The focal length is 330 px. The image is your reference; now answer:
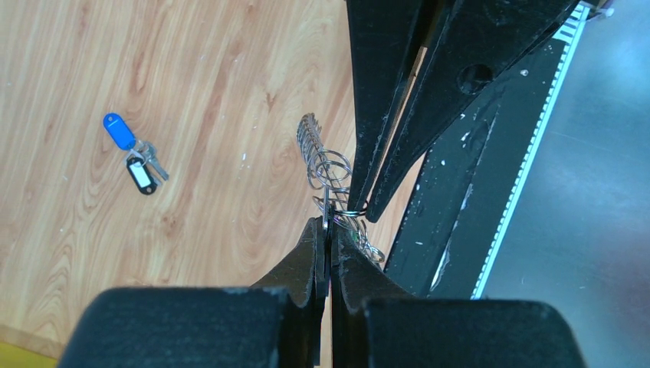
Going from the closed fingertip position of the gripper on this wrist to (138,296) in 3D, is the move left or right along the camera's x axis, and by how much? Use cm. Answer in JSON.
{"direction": "left", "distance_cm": 1.8}

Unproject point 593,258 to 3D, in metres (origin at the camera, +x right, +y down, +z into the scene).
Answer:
(0.347, 0.095, 0.433)

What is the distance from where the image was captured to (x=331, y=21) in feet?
1.311

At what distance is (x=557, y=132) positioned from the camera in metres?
0.418

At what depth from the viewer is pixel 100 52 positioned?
39.1cm

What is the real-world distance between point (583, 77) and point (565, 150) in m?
0.094

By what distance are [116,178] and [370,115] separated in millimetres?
403

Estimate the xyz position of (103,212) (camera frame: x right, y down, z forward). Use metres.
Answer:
(-0.281, 0.032, 0.405)

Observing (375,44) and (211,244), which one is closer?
(375,44)

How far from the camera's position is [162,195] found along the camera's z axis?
1.334ft

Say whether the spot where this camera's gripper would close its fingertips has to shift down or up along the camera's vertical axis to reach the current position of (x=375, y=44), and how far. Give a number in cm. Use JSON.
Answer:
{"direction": "up", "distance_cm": 5.6}

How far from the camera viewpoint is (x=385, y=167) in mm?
122

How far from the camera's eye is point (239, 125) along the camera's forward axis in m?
0.404

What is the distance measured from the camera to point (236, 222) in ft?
1.355

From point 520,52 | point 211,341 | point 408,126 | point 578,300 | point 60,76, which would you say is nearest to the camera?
point 211,341

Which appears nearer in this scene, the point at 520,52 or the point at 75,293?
the point at 520,52

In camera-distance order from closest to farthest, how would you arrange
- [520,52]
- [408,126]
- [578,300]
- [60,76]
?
[520,52] → [408,126] → [60,76] → [578,300]

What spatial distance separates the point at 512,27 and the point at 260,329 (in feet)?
0.258

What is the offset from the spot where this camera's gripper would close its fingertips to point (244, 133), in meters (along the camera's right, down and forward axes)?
(-0.104, -0.083, 0.256)

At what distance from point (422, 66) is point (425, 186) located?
342mm

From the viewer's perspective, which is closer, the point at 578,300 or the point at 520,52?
the point at 520,52

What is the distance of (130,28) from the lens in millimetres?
391

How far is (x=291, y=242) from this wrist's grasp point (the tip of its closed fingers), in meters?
0.278

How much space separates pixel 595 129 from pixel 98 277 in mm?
657

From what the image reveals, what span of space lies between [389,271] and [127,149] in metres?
0.355

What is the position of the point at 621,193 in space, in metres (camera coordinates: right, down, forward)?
(0.379, 0.009, 0.428)

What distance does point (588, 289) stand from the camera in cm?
43.6
